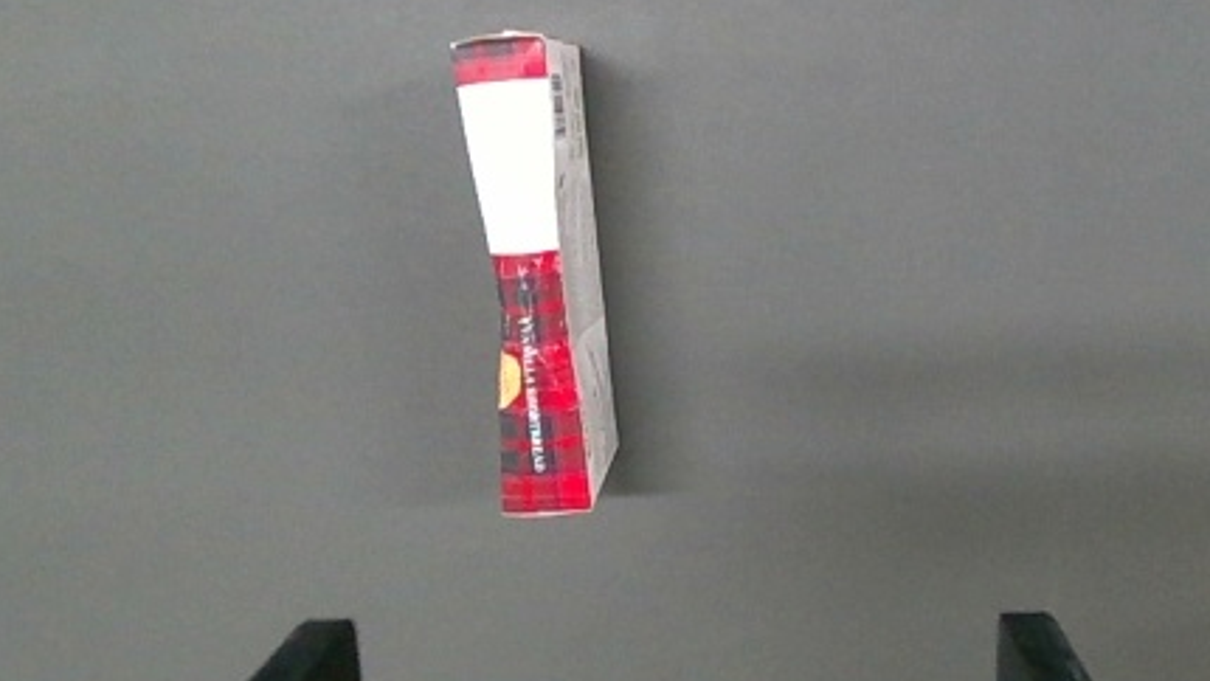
What's your best estimate of how long the red-and-grey carton is? Give it in centimetres.
21.2 centimetres
Report the depth value at the red-and-grey carton. Give it in centimetres.
47.0 centimetres
